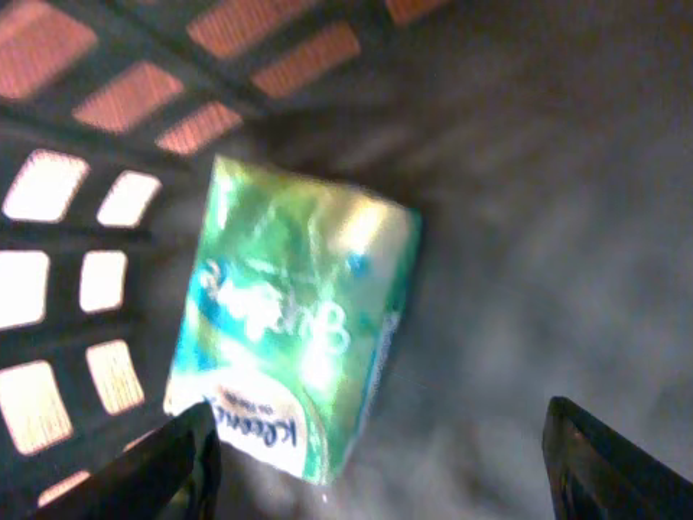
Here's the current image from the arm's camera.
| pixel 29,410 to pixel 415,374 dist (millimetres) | 97 |
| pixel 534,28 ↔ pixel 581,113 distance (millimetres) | 26 |
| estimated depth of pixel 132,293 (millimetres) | 145 |
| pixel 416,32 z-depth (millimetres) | 132 |
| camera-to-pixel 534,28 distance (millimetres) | 123 |
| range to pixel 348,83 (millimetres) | 136 |
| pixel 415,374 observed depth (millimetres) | 135 |
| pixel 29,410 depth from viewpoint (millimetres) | 116 |
